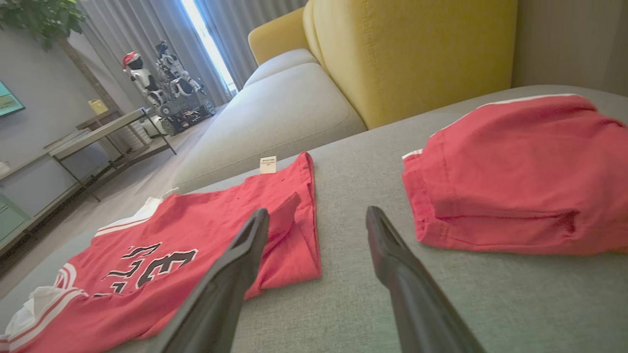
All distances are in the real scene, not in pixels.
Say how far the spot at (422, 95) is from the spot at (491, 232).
41.8 centimeters
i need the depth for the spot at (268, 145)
60.7 centimeters
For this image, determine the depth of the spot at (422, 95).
49.7 centimeters
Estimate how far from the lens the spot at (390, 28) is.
42.8 centimeters
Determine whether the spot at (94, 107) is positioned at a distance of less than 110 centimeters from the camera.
no
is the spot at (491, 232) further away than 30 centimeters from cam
no
